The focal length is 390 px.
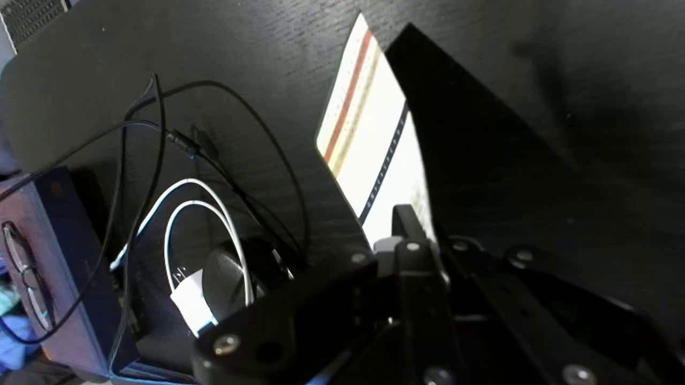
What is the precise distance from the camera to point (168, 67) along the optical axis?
12.66 inches

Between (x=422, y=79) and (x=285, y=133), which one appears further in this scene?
(x=285, y=133)

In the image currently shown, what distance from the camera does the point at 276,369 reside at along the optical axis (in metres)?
0.087

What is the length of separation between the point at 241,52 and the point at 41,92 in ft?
0.978

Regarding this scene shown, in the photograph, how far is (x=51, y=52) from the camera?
0.398 meters

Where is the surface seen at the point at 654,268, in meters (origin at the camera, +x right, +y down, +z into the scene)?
(0.155, 0.038, 0.197)

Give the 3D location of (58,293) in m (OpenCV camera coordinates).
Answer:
(-0.320, 0.111, 0.438)

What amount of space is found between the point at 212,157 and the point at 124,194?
0.147 meters

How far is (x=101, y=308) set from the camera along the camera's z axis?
43.9 cm

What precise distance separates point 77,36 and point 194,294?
0.876 feet

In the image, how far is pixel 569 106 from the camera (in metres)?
0.193

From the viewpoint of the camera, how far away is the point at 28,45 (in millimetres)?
416

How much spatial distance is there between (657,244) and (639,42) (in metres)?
0.097

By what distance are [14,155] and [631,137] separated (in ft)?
2.139

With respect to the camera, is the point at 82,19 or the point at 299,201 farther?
the point at 82,19

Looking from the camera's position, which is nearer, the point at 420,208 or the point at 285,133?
the point at 420,208

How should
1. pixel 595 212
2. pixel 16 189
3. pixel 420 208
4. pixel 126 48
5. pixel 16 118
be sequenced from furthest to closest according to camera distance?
pixel 16 118 > pixel 16 189 > pixel 126 48 > pixel 595 212 > pixel 420 208

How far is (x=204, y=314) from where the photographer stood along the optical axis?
359 millimetres

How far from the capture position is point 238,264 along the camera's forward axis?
0.984 feet

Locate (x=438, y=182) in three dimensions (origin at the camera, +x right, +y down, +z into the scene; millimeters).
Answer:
(57, -7, 239)

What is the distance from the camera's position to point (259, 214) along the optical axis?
32.2 centimetres

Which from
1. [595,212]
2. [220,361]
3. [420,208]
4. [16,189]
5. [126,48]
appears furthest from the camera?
[16,189]

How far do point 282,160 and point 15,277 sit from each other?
1.335 feet
